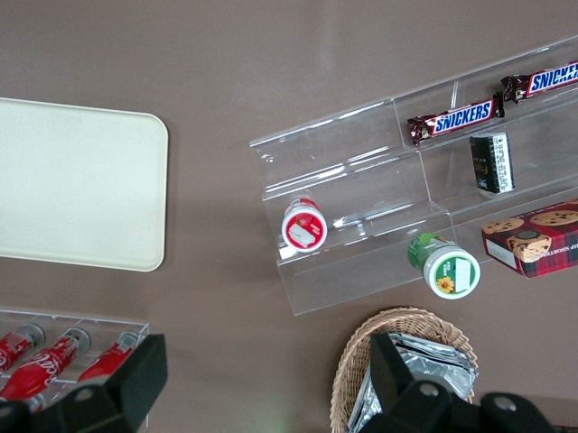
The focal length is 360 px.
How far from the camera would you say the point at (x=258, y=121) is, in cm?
The depth is 54.1 cm.

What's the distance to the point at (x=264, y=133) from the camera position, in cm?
About 54.4 cm.

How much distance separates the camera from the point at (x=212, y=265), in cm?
It's roughly 58.9 cm from the lens.

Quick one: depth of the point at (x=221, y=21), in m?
0.514 m, roughly.

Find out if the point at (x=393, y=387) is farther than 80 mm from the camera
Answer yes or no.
Yes

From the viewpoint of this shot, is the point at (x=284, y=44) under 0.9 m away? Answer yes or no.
Yes

